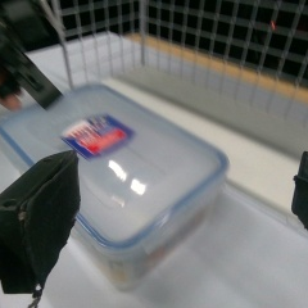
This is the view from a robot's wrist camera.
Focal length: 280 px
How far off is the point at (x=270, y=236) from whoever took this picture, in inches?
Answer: 9.7 inches
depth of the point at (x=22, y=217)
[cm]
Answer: 6.4 centimeters
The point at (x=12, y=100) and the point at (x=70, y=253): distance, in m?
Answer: 0.185 meters
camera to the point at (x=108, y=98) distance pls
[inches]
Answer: 12.1 inches
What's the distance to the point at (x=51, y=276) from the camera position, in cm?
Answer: 21.4 centimeters
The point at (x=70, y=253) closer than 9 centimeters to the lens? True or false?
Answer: False
